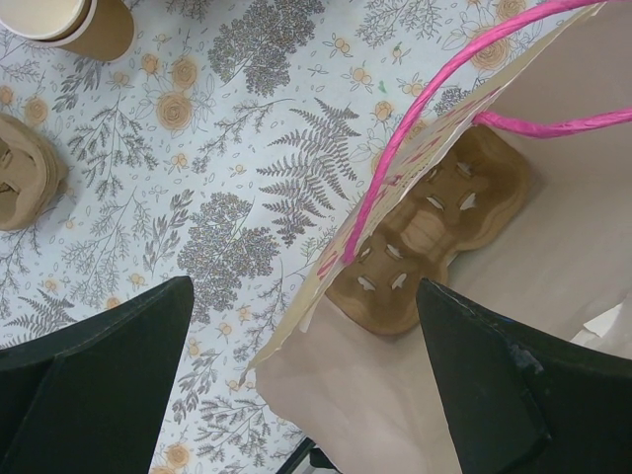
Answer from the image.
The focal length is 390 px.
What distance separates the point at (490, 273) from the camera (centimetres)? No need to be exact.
34 centimeters
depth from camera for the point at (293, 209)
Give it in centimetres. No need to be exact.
42 centimeters
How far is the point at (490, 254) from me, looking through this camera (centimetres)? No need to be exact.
37 centimeters
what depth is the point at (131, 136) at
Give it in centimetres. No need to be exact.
42 centimeters
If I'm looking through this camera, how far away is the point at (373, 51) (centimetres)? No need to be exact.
39 centimeters
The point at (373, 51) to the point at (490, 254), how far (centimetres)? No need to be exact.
23 centimeters
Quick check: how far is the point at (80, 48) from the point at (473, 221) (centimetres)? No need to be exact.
41 centimeters
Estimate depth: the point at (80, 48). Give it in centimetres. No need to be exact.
35 centimeters
